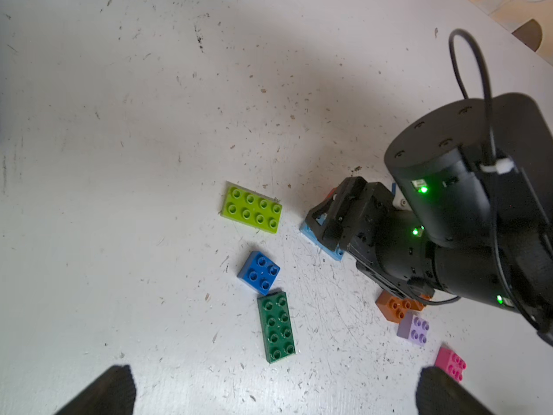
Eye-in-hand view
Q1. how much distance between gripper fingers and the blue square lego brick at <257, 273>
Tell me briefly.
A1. I estimate 20.9 cm.

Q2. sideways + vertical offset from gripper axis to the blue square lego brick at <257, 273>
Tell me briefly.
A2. The gripper should go 1.8 cm left and 9.9 cm down.

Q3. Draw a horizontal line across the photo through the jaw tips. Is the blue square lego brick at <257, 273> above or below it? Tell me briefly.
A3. The blue square lego brick at <257, 273> appears above the jaw tips in the photo.

